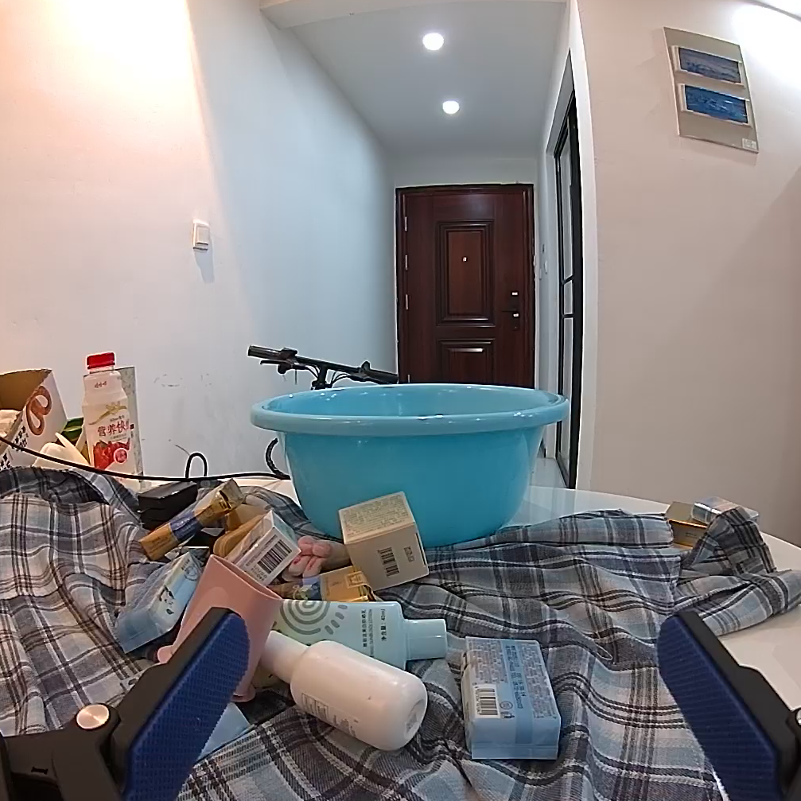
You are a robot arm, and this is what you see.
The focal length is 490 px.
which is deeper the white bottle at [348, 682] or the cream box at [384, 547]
cream box

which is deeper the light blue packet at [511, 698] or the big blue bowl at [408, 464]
big blue bowl

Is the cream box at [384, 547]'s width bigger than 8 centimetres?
No

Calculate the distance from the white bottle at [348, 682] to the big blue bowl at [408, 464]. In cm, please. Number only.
19

